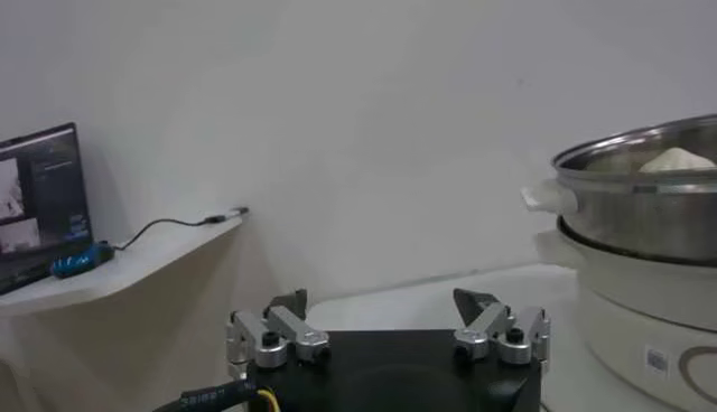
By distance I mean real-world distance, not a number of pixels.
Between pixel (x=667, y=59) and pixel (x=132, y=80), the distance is 948mm.
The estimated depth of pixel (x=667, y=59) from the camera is 588mm.
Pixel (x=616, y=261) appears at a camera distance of 319mm.
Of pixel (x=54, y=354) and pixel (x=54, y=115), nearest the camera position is pixel (x=54, y=115).
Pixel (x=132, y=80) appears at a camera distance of 713mm.
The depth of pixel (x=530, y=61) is 616mm.
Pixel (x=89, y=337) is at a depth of 856mm.
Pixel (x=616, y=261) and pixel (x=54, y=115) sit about 985mm from each other.
